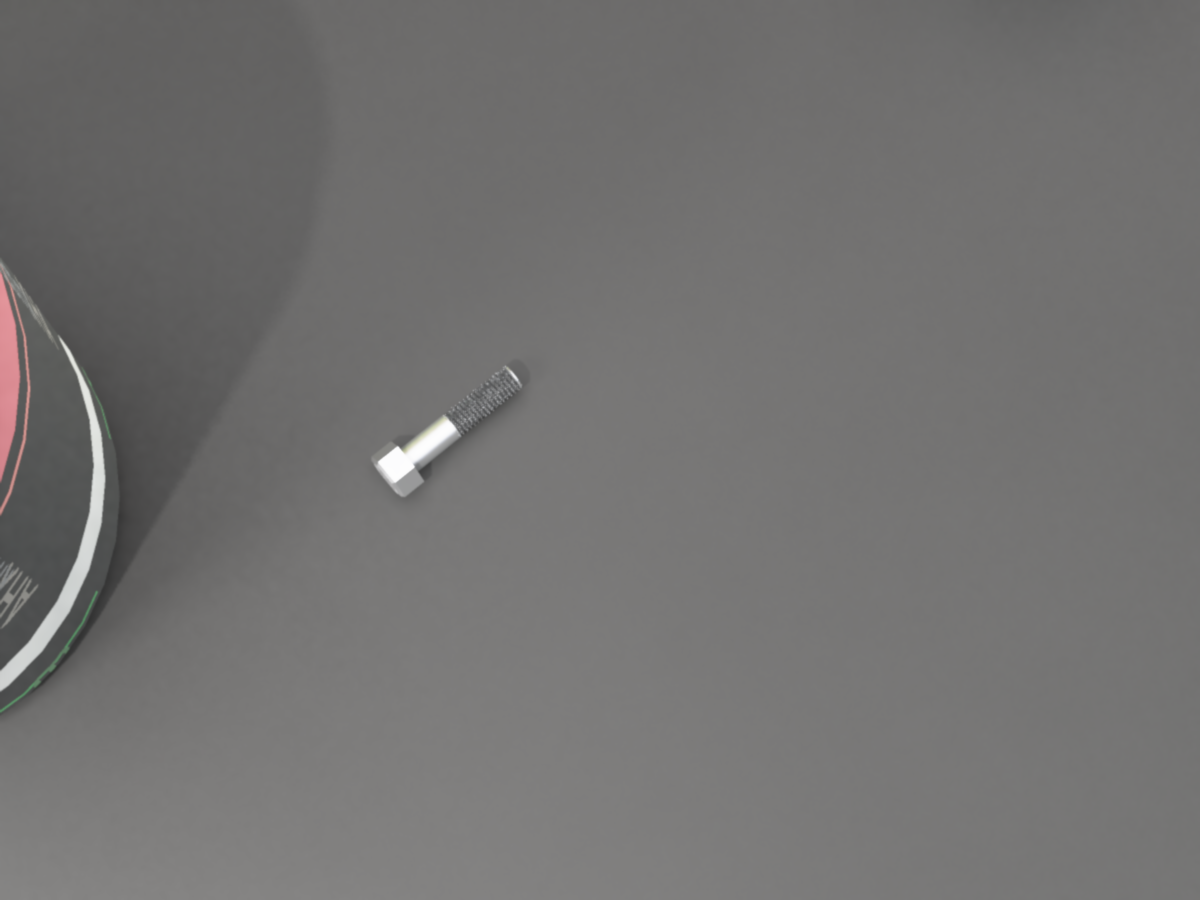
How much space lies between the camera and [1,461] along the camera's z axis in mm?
417

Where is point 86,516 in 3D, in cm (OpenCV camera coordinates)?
(-8.1, 1.1, 48.1)

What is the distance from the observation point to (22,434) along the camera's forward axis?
42.6 centimetres

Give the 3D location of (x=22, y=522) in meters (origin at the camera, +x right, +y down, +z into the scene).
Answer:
(-0.084, 0.010, 0.439)

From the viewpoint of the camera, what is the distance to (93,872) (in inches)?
19.80

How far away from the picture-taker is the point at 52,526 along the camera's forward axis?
1.502ft

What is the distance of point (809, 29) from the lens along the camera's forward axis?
0.53 m

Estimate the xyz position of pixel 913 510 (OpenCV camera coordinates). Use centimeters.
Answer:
(5.3, 1.0, 51.5)

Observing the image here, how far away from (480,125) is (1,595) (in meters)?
0.13

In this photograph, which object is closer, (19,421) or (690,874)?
(19,421)

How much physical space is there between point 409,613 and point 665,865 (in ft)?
0.20

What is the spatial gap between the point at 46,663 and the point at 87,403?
0.144ft

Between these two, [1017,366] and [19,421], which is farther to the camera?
[1017,366]

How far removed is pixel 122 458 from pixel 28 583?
0.06 meters

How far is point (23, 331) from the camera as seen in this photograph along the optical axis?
431mm

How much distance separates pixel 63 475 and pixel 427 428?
7.5cm

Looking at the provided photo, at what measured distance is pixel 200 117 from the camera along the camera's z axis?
529mm

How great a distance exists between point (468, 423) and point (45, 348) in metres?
0.09

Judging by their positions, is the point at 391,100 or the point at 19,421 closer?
the point at 19,421

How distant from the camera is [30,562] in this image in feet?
1.49

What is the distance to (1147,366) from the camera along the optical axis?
0.52m
